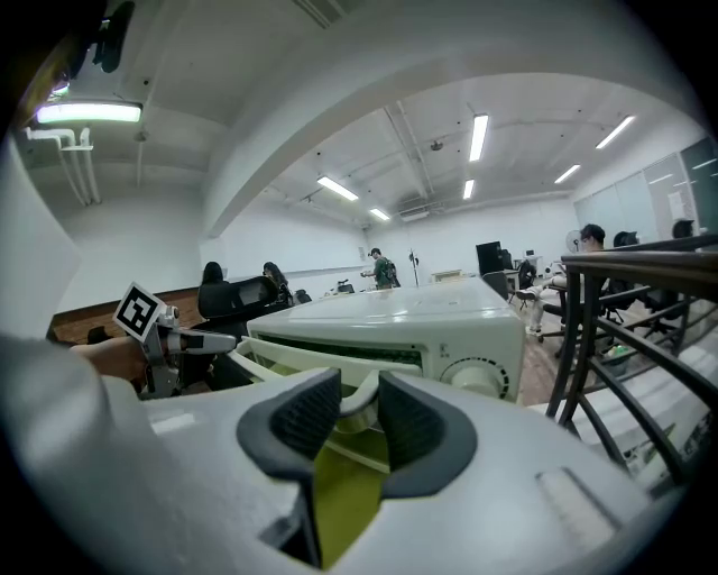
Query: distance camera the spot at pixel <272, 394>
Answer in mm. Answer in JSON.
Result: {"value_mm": 67}
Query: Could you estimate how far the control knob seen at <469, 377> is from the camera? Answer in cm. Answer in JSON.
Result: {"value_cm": 10.0}
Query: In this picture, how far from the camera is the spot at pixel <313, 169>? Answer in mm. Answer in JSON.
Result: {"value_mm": 2836}
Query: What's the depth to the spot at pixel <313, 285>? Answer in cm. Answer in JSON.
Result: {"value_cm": 405.2}
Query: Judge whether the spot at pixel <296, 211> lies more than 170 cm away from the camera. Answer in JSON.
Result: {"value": true}
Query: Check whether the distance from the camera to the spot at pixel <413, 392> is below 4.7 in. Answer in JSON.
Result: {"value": true}
